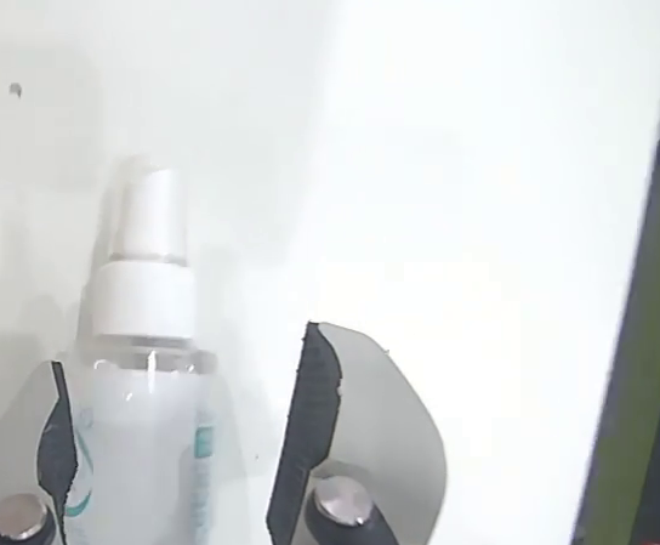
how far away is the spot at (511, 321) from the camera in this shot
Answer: 184mm
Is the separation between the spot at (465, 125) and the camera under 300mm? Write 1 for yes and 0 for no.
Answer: 1
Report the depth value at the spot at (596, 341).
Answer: 188mm
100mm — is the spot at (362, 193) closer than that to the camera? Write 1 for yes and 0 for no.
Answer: 0
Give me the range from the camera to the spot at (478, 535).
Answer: 171mm
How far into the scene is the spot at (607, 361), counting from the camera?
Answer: 188mm
